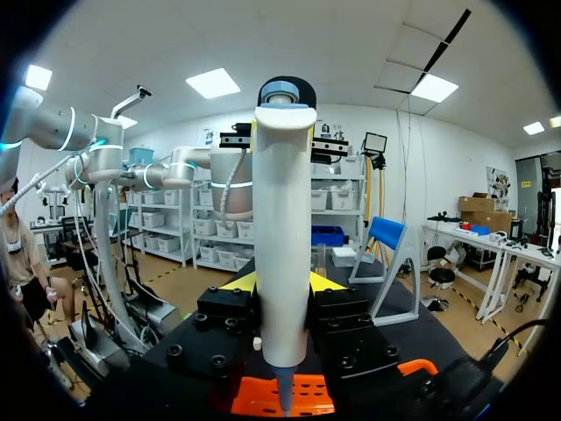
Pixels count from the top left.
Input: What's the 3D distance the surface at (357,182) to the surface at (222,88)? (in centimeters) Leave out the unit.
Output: 232.9
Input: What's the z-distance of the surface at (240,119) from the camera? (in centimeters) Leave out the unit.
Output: 288.8
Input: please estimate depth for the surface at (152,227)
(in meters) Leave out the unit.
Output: 2.648
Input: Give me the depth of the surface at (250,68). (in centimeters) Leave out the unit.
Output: 178.0
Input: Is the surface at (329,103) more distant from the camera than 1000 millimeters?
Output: Yes
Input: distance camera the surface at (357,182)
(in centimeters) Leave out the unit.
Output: 245.1
